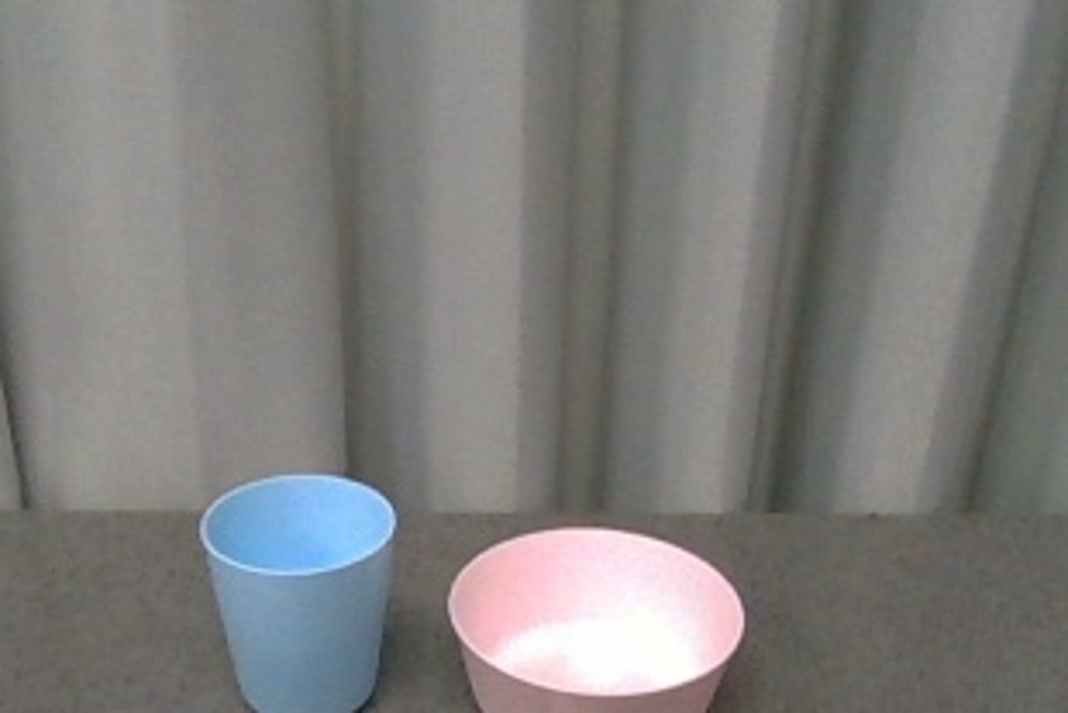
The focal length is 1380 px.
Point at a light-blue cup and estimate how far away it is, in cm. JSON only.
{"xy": [294, 542], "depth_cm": 58.1}
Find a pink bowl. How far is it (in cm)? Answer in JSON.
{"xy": [601, 632], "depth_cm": 60.8}
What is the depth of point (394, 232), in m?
0.67
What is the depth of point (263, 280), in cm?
65.7
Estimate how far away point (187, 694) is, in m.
0.59
